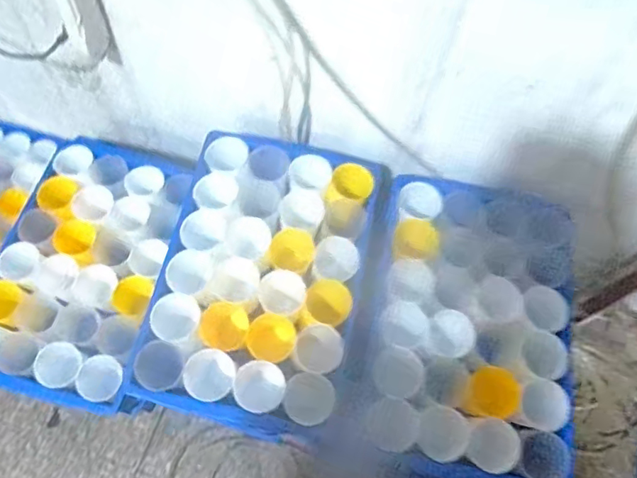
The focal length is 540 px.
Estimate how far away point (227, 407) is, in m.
0.709
